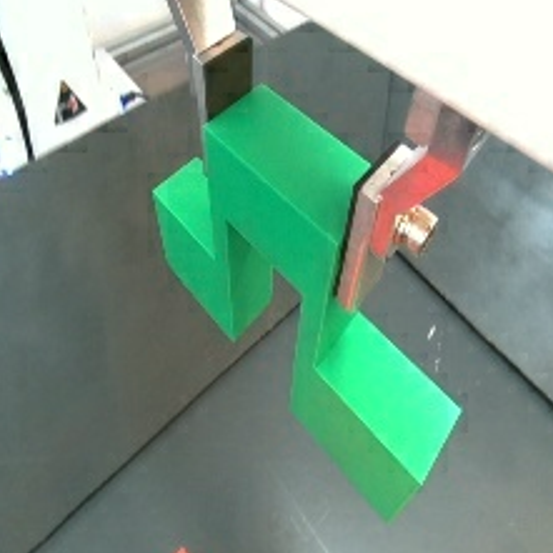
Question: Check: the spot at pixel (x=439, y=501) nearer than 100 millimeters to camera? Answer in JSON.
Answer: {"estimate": false}

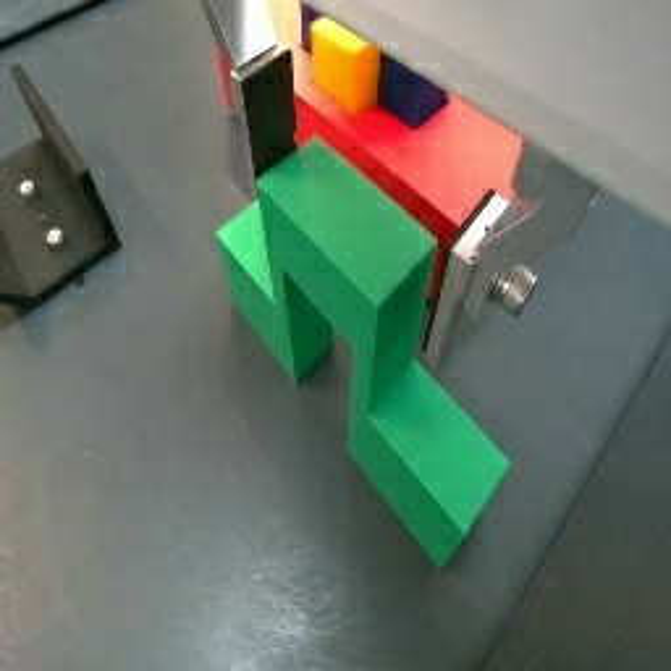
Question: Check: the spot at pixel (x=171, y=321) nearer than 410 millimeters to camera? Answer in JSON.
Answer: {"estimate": true}

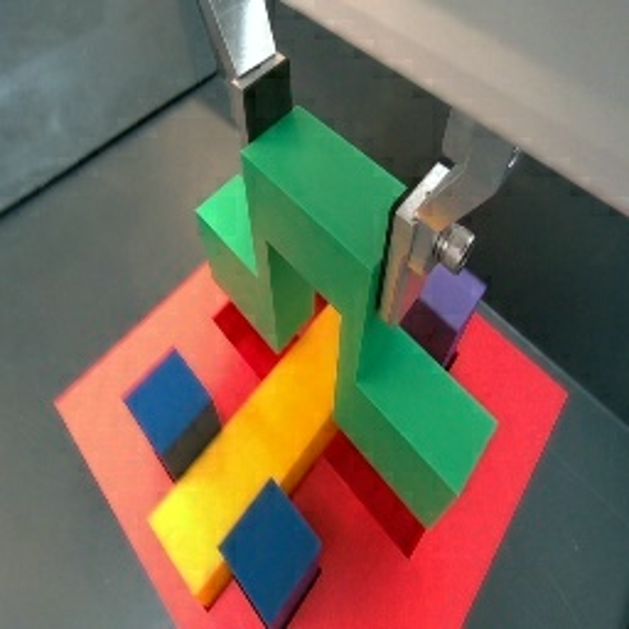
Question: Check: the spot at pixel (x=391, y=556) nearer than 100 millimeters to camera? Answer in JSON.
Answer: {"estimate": false}

